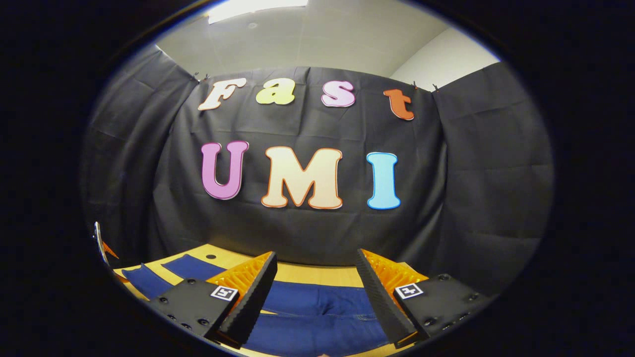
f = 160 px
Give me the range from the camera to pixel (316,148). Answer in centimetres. ~67.3 centimetres
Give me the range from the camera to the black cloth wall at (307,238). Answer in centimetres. ~62.8 centimetres
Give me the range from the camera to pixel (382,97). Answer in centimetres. ~74.2 centimetres
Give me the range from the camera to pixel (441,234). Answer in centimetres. ~66.2 centimetres
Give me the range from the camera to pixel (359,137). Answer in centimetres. ~69.1 centimetres
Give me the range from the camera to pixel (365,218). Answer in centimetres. ~64.1 centimetres
